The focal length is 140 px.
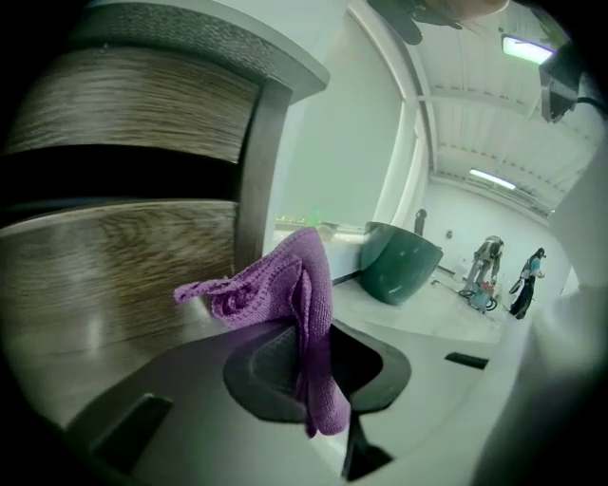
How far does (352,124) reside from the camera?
949 mm

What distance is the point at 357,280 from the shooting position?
1542 millimetres

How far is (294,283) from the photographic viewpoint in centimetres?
9.5

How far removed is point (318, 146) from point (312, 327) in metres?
1.02

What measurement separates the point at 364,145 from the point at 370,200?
25.96 inches

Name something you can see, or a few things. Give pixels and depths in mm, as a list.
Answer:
- cloth (285, 285): 95 mm

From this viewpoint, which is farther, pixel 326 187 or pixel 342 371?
pixel 326 187

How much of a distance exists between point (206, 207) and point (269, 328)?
0.08 meters

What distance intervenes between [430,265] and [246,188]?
1284 mm

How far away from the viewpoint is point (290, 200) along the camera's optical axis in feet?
2.86

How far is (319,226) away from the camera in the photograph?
3.723 feet

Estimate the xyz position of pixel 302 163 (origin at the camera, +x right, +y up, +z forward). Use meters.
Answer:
(-0.040, 0.487, 0.814)

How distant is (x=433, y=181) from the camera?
3.19 meters

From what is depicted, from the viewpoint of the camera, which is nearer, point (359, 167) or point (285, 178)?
point (285, 178)

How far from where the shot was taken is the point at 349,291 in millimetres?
1281

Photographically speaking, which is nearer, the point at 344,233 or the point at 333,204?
the point at 333,204

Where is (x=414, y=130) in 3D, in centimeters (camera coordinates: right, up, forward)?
(198.5, 212.4, 191.3)

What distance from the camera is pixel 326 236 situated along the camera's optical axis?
3.513 feet
